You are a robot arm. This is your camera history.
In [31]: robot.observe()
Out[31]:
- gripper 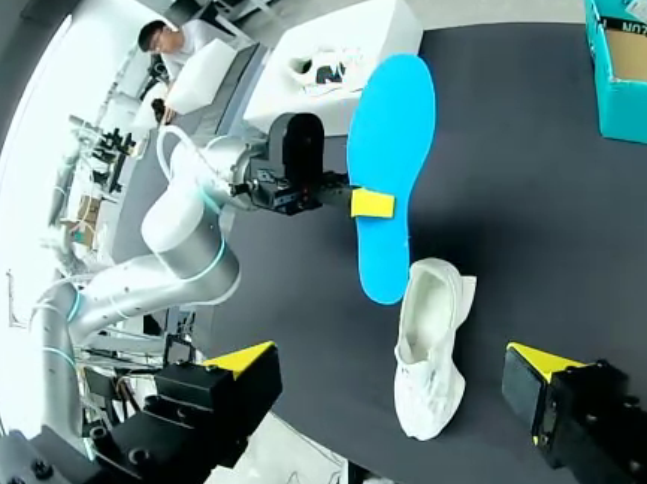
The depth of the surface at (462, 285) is 17 inches.
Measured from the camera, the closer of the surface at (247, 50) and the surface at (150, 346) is the surface at (247, 50).
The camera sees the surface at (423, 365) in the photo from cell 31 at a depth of 13 inches.
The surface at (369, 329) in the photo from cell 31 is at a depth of 22 inches.
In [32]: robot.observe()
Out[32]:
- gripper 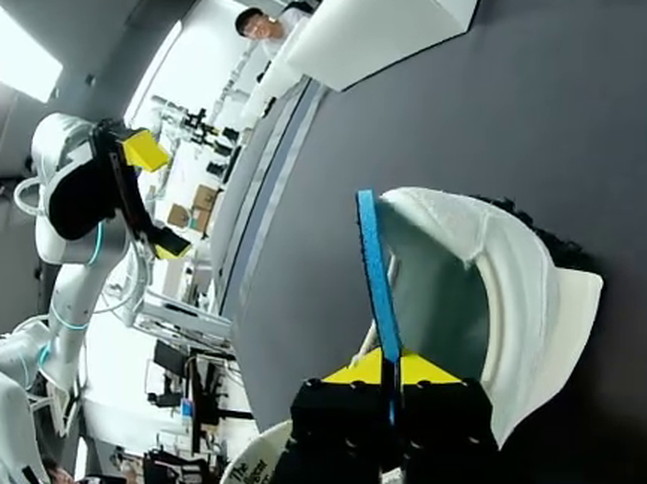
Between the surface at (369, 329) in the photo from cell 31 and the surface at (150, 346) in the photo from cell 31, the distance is 74 inches.
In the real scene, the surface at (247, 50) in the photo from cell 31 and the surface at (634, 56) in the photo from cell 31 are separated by 58 inches, point to point.
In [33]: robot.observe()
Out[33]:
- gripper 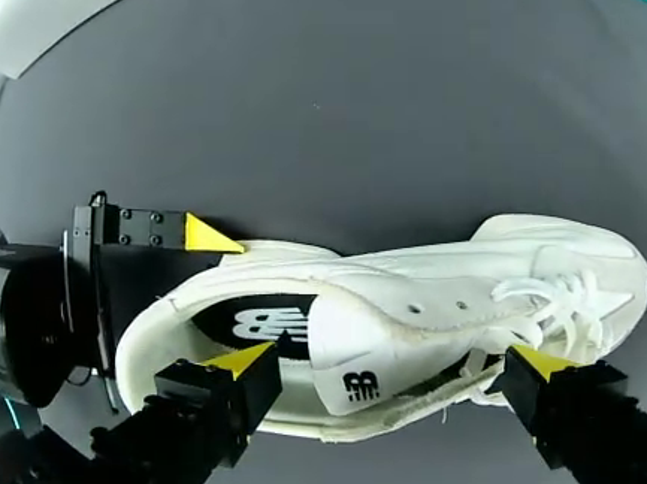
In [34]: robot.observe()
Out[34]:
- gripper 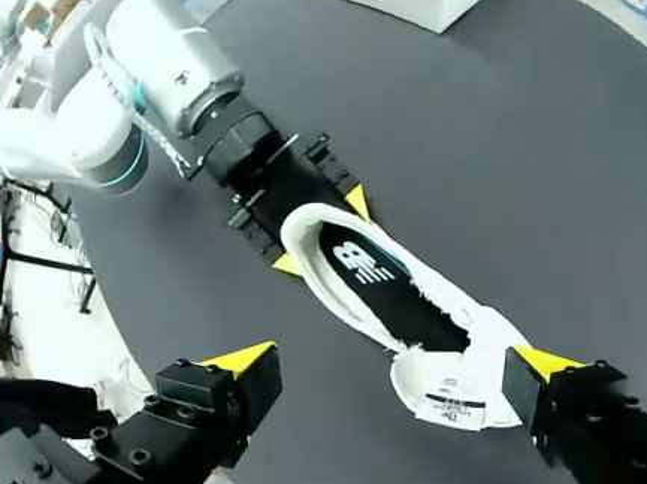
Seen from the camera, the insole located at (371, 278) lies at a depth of 11 inches.
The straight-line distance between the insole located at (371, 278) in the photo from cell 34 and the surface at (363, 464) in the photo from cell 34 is 9 inches.
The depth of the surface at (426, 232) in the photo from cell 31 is 20 inches.
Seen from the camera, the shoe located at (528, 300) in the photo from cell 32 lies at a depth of 4 inches.
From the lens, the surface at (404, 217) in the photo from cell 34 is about 13 inches away.
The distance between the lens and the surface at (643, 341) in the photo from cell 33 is 6 inches.
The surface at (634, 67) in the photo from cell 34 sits 10 inches from the camera.
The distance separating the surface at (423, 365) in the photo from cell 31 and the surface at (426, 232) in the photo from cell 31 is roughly 10 inches.
